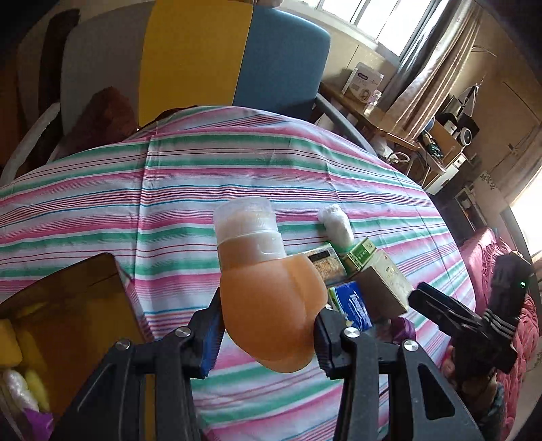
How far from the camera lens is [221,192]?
0.307 meters

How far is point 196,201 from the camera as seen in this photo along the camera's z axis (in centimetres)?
28.4

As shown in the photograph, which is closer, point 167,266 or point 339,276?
point 167,266

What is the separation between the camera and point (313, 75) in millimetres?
688

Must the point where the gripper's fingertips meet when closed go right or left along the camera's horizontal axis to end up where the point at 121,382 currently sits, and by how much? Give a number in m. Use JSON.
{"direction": "left", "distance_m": 0.047}

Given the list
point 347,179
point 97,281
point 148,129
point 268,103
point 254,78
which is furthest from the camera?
point 268,103

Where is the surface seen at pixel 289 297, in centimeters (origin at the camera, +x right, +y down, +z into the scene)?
(1.0, 2.7, 9.2)

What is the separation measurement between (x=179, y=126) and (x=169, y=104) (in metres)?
0.449

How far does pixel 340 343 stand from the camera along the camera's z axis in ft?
0.231

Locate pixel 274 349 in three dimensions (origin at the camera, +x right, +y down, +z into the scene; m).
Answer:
(0.004, 0.052, 0.087)

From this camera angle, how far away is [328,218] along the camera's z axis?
320mm

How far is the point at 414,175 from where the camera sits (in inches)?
61.90

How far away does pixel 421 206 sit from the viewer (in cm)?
53.3

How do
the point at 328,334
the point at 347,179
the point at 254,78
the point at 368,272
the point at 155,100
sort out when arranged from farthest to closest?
the point at 254,78 > the point at 155,100 > the point at 347,179 > the point at 368,272 > the point at 328,334

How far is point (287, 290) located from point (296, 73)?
2.999 feet

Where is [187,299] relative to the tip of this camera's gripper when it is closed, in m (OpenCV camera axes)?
(-0.087, 0.034, 0.082)

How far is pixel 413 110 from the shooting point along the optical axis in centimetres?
104.9

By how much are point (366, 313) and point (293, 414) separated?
0.161 meters

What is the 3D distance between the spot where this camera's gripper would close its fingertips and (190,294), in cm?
12.3

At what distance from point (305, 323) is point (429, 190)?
2432 millimetres

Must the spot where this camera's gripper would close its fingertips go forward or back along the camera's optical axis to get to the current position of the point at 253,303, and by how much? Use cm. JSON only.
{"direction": "back", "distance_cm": 3.9}

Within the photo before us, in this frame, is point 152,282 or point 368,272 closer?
point 152,282

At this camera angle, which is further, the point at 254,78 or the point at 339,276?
the point at 254,78

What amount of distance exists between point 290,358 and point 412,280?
0.391 metres

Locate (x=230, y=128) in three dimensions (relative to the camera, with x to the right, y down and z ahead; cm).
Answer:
(-6.4, -19.9, 34.1)

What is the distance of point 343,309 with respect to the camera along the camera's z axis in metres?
0.240

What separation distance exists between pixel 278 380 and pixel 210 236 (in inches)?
7.70
